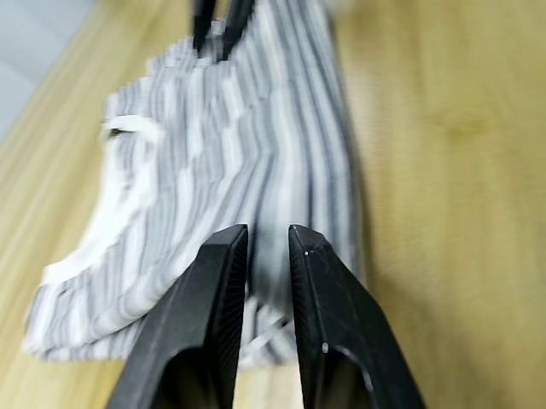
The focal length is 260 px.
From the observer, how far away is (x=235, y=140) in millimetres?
164

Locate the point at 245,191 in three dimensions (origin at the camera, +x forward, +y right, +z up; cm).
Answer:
(13.2, -1.5, 1.4)

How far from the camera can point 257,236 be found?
0.111 metres

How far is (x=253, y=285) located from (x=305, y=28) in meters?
0.186

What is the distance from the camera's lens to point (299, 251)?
77 millimetres

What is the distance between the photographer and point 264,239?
0.359 feet

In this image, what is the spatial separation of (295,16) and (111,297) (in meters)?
0.238

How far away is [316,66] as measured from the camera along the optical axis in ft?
0.547

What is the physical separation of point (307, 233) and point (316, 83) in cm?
11.5

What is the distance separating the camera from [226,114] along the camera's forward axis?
7.50 inches

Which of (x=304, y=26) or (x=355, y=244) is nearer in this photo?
(x=355, y=244)

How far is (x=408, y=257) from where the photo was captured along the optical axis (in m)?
0.111

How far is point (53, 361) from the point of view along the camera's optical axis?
17.9 cm

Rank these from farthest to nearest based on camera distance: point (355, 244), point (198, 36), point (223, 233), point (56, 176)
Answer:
point (56, 176)
point (198, 36)
point (355, 244)
point (223, 233)

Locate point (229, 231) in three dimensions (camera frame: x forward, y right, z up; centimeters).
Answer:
(8.4, -1.5, -0.4)

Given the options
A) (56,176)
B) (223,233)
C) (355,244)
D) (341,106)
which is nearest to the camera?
(223,233)

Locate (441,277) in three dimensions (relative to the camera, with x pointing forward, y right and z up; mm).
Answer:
(106, 68, -24)

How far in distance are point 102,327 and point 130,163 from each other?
140 mm

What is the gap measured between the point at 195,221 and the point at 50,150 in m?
0.393

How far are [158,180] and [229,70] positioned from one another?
0.342 ft

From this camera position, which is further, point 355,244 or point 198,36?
point 198,36

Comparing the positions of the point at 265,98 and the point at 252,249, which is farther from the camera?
the point at 265,98

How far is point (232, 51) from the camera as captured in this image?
211mm
